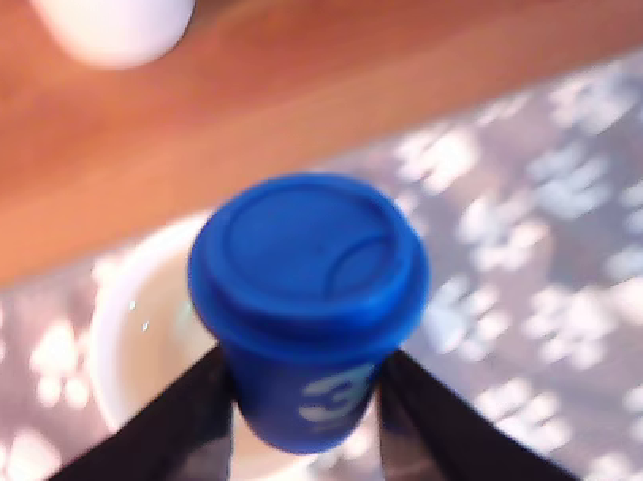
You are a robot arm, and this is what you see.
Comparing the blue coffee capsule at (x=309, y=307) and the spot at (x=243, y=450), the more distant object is the spot at (x=243, y=450).
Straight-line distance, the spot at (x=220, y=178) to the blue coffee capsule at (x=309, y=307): 240 mm.
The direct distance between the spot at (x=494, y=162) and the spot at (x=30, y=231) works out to 210 mm.
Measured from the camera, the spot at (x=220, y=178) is 323 mm away.
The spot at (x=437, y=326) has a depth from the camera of 313 mm.
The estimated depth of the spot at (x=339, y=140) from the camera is 331 mm.
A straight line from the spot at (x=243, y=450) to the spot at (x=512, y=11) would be 243 mm long.
